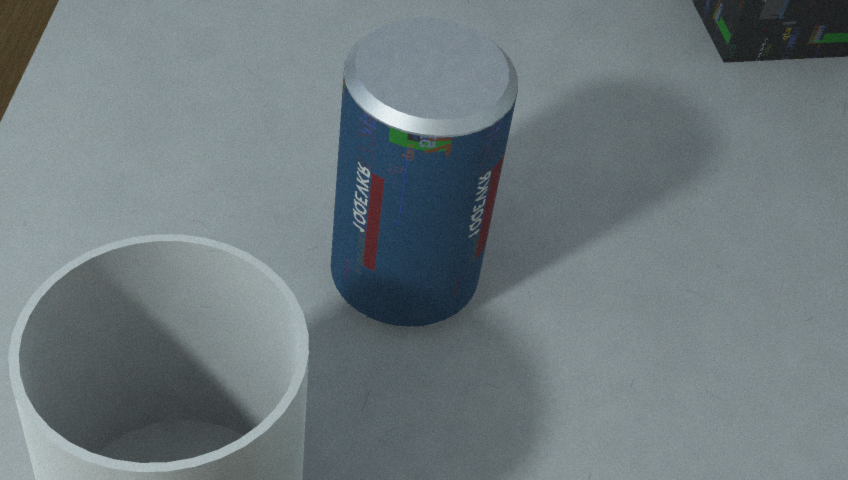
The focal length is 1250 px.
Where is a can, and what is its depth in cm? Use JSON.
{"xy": [418, 168], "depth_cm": 46.3}
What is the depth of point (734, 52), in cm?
67.7
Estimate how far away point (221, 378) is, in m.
0.470
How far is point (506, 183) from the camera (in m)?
0.605
